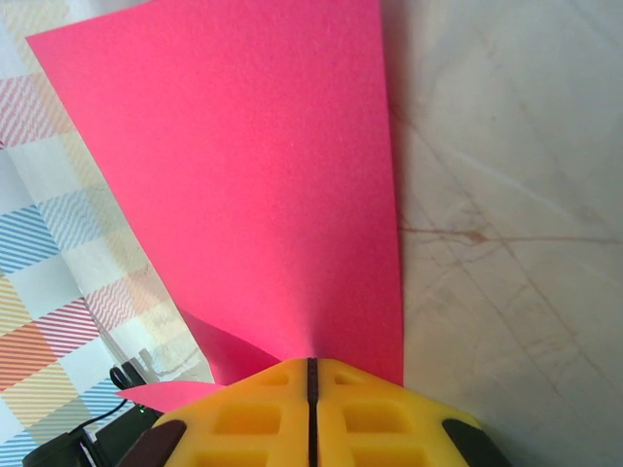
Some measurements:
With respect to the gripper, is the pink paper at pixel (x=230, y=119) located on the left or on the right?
Left.

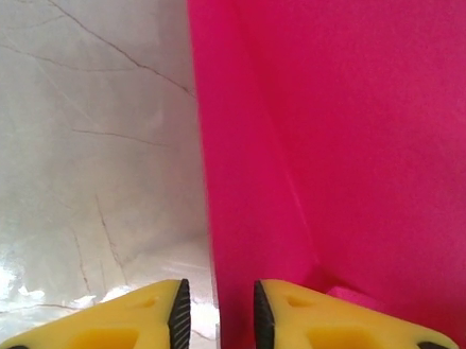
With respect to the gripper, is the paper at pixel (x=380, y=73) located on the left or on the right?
Right.

